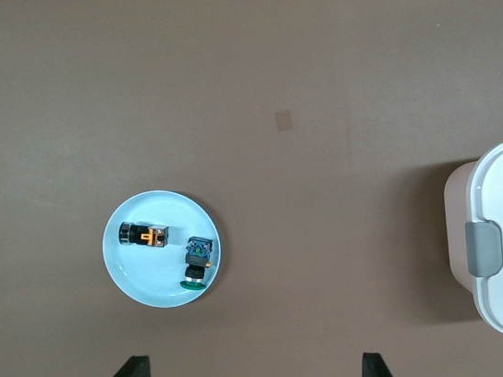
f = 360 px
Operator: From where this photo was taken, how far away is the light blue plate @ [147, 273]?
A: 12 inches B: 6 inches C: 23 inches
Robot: C
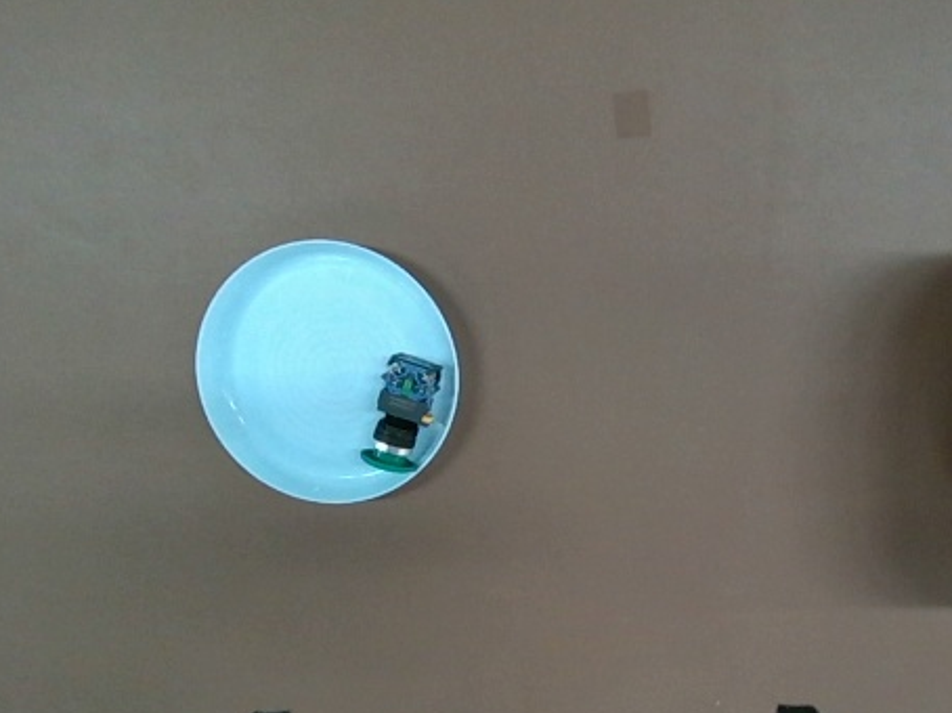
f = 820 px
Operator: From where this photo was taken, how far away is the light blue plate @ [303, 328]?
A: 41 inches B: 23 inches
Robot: B
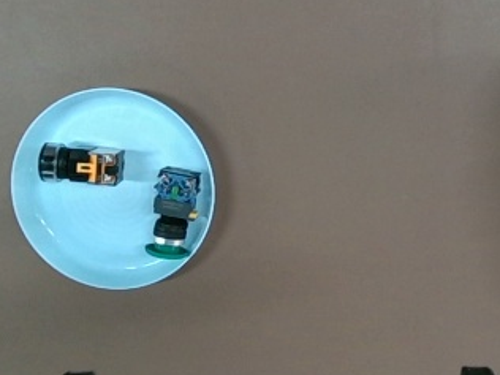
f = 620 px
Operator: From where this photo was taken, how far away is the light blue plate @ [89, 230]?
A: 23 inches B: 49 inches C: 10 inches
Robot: A
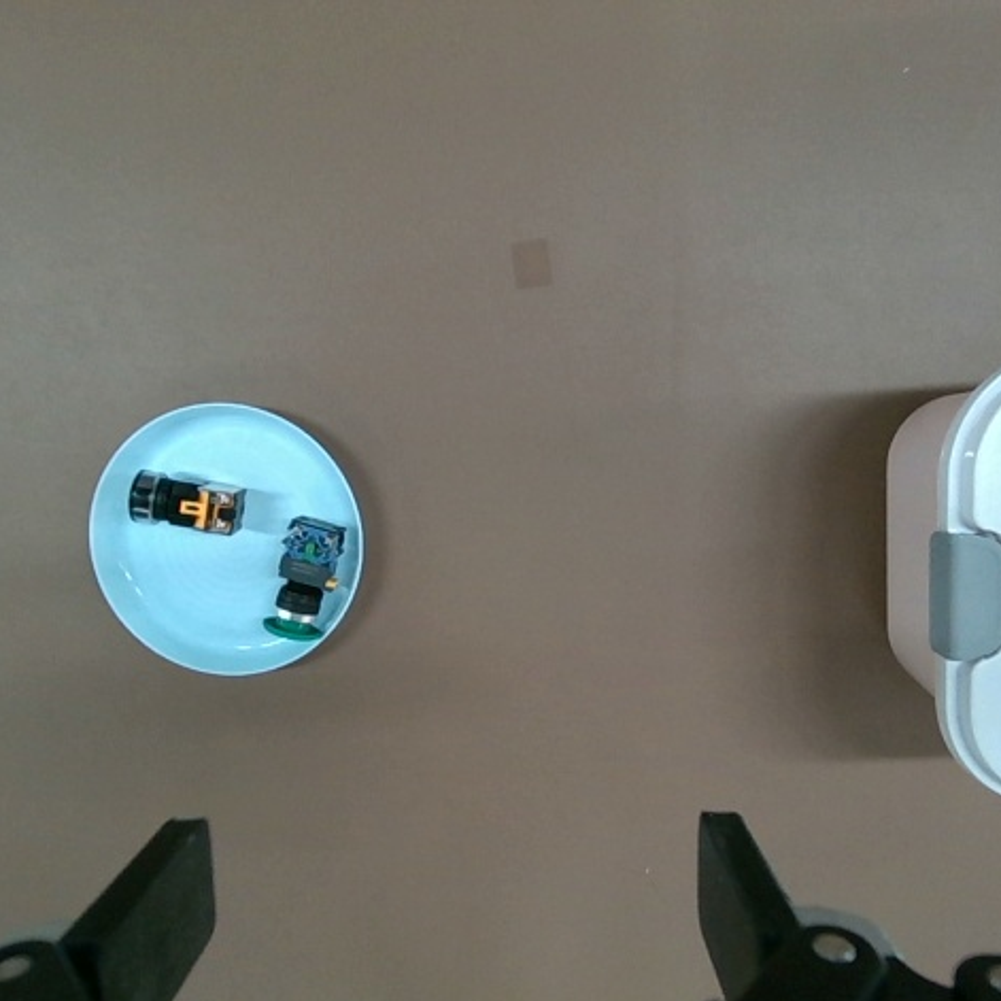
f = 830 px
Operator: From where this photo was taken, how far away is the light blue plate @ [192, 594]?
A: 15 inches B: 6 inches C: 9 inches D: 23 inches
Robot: D
